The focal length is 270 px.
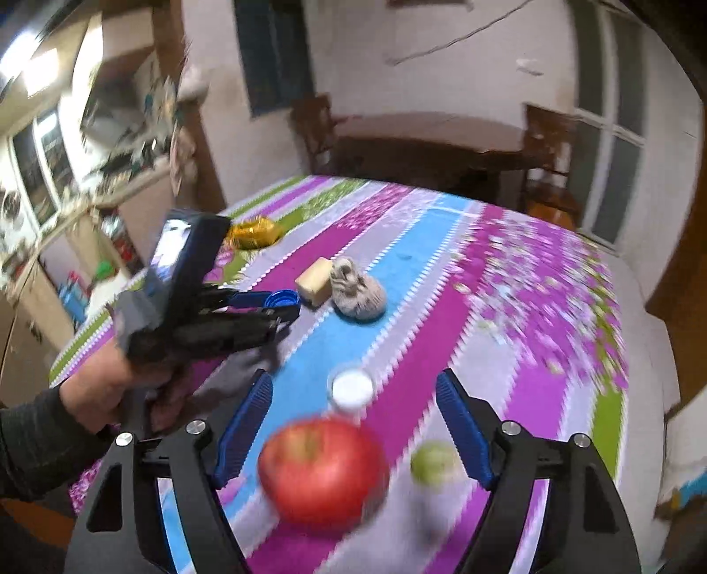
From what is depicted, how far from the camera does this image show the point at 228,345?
0.579 feet

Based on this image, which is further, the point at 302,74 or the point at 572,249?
the point at 302,74

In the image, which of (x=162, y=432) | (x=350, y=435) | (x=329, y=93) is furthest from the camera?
(x=329, y=93)

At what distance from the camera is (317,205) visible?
18.97 inches

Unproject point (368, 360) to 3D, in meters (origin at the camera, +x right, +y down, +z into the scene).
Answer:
(0.013, 0.050, 0.228)

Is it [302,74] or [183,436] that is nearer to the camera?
[183,436]

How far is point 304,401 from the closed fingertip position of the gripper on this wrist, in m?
0.096

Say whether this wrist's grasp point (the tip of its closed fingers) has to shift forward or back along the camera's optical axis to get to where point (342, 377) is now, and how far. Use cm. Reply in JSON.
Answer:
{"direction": "forward", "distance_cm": 8.7}

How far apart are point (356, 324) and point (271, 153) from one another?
1.706 meters

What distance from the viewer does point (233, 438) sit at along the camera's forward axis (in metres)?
0.073

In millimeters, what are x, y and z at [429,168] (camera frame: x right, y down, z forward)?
(280, -491, 890)

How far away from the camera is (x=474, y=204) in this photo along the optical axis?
1.427ft

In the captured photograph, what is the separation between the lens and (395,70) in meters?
1.446

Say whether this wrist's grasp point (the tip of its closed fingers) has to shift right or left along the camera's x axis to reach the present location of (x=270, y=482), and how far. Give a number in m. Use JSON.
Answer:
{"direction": "left", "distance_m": 0.044}

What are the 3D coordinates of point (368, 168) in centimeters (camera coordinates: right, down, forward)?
(6.4, -56.5, 105.1)

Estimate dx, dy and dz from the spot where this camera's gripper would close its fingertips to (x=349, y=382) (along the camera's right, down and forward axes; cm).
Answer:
(-0.4, 2.8, 8.3)

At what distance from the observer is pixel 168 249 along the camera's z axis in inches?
5.73

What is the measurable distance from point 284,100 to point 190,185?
95.0 cm

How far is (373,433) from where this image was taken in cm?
18.0

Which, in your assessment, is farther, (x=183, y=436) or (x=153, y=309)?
(x=153, y=309)

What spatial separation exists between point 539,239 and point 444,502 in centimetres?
38.2

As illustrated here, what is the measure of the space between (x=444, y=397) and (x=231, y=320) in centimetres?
15.8

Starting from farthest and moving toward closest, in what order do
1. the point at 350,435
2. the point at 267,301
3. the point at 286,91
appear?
the point at 286,91 → the point at 267,301 → the point at 350,435

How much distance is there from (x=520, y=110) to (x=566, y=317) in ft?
6.075

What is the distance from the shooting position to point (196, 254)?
148 mm

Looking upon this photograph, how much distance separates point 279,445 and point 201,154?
1.549 m

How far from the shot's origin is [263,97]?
1.343m
